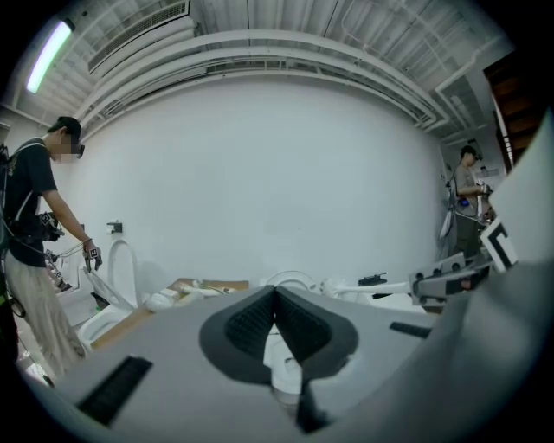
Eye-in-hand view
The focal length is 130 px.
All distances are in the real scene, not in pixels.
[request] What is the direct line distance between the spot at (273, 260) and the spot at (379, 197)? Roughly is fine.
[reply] 109 cm
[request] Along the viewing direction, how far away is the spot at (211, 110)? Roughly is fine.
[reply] 87 cm
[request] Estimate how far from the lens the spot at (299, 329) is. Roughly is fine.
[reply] 7 cm
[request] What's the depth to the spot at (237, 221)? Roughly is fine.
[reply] 90 cm
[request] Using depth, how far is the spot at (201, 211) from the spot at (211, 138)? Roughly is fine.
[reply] 59 cm
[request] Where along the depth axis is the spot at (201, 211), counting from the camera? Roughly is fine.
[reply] 88 cm
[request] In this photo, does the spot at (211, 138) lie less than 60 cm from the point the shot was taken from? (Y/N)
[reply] N
